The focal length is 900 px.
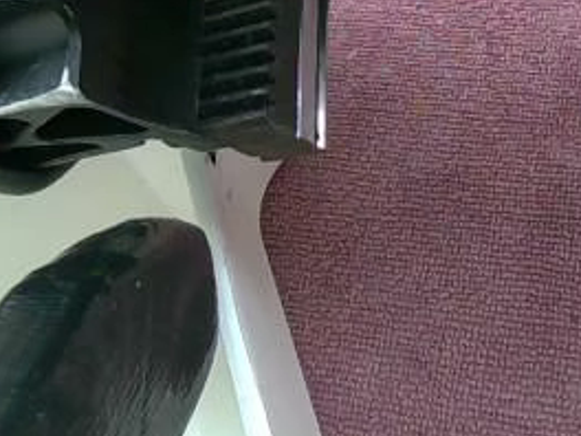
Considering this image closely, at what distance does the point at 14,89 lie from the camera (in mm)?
92

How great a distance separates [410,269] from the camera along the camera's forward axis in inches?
6.74

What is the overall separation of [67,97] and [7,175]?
0.64 inches

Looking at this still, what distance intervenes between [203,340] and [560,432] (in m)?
0.075

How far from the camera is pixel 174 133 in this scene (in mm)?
100

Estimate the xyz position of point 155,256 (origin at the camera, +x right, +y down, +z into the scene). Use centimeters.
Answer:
(-1.3, 0.4, 8.9)

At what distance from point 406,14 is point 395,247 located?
0.187 ft

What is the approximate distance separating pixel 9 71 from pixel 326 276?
0.095 meters

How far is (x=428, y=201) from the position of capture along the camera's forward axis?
17.6 centimetres

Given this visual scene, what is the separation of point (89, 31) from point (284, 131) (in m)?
0.022

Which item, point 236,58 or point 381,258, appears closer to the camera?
point 236,58

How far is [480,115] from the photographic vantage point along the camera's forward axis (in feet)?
0.592

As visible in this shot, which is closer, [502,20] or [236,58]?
[236,58]

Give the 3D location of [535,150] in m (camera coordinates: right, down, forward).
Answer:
(0.048, -0.013, 0.173)

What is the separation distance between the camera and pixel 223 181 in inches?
6.28

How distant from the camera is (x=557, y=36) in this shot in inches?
7.18

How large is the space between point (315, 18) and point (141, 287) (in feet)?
0.116

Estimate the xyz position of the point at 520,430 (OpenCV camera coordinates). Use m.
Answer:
(0.039, 0.036, 0.151)

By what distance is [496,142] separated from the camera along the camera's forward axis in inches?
6.95

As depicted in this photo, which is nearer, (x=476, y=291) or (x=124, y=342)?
(x=124, y=342)

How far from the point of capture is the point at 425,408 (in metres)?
0.158
